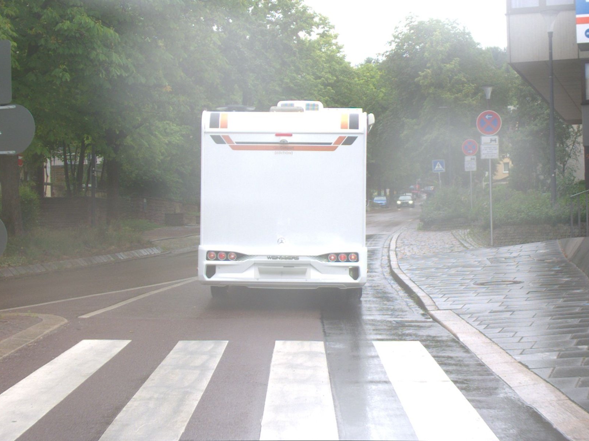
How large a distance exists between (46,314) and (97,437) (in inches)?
318

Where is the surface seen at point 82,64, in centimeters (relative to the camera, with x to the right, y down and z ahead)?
(-461, -336, 2740)

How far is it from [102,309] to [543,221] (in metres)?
15.5

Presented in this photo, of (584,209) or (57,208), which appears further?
(57,208)

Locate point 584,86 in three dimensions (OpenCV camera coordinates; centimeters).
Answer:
(1190, -548, 5168)

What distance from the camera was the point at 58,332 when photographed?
13951 millimetres

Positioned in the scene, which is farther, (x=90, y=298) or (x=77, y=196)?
(x=77, y=196)

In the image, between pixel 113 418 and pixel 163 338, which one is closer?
pixel 113 418

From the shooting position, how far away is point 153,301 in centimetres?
1797

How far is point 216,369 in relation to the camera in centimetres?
1131

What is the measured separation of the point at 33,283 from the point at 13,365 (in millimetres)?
11914

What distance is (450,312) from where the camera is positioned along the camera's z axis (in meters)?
16.3

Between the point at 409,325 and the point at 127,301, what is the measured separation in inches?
180

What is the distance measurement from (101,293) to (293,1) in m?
38.1

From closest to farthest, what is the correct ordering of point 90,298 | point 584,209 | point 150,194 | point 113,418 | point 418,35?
point 113,418, point 90,298, point 584,209, point 150,194, point 418,35

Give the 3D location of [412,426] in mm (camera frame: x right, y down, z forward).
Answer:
(789, 1367, 8431)

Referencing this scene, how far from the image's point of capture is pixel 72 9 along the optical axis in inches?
1257

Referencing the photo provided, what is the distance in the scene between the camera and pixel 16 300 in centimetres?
1882

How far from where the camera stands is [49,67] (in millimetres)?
26739

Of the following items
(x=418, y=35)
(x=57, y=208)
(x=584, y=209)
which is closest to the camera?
(x=584, y=209)

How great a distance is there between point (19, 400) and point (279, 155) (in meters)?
7.46

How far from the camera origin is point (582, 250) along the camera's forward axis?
2400 cm

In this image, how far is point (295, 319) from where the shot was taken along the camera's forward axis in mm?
16226
